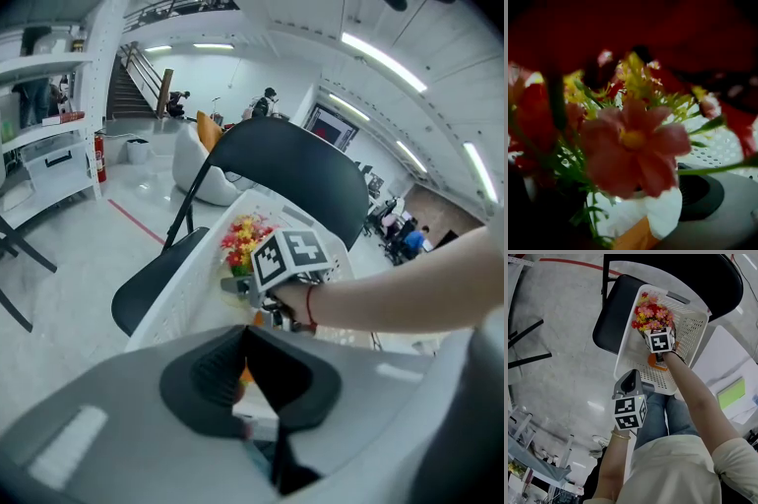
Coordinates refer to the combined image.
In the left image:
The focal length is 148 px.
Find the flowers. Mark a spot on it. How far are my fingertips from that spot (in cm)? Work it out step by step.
Where the fingertips would meet: at (253, 319), depth ~ 11.0 cm
Flowers: at (241, 242), depth ~ 25.8 cm
Forward = object depth - fingertip depth = 25.8 - 11.0 = 14.8 cm
Right of the fingertips ~ -1.0 cm
Down from the fingertips ~ -6.9 cm
Total distance = sqrt(forward**2 + right**2 + down**2) = sqrt(14.8**2 + (-1.0)**2 + (-6.9)**2) = 16.4 cm
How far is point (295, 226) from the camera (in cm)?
33.0
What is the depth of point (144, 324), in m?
0.09
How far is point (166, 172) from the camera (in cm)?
143.9
